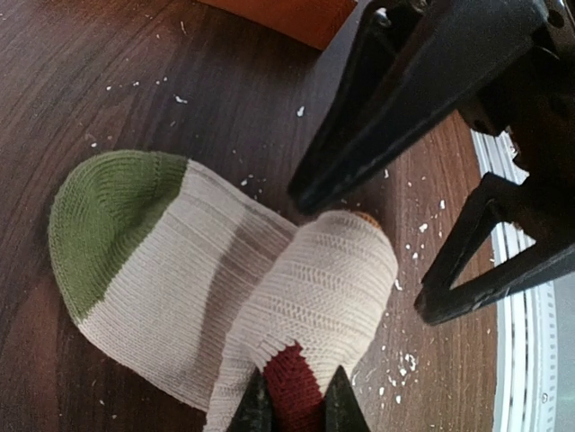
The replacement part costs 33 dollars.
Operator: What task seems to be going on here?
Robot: A gripper seems to be picking up or handling socks on a table.
Operator: Quick one: depth of the socks at 314,289 (mm)?
Robot: 85 mm.
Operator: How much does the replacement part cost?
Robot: 33 dollars
Operator: How far off is the spot at 348,86 from whoever took this picture (mm)?
Robot: 83 mm.
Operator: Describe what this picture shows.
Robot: Black gripper fingers are around cream knit socks with green and dark red parts, on a dark wood-grain surface scattered with small white bits.
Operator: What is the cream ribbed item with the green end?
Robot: A sock
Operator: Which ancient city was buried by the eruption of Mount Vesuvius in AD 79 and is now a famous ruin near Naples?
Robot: The city was Pompeii.
